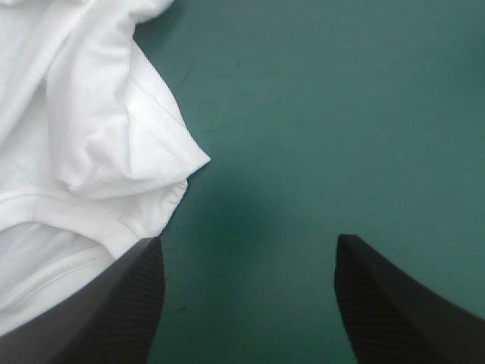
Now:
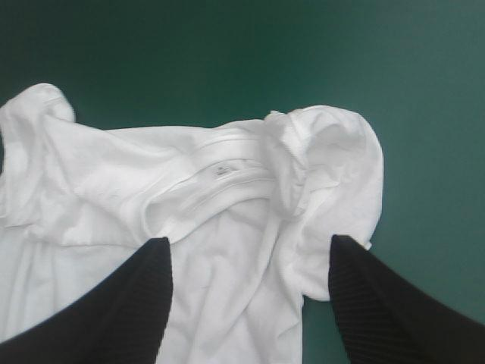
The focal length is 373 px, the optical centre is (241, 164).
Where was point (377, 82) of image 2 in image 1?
out of view
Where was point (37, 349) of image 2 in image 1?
on the gripper
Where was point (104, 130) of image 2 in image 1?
out of view
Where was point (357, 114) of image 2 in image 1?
out of view
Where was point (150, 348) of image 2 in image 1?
on the gripper
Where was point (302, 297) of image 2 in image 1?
out of view
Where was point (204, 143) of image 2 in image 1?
out of view
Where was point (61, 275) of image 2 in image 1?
out of view
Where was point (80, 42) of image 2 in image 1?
out of view
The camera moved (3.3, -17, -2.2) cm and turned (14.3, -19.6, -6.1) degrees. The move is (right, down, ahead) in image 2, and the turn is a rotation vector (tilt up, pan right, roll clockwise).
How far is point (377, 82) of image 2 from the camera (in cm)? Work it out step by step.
Same point in image 1: out of view, so can't triangulate
Depth ~ 34.9 cm
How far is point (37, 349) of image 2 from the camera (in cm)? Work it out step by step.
Same point in image 1: it moves with the camera, so can't triangulate
Depth ~ 6.4 cm
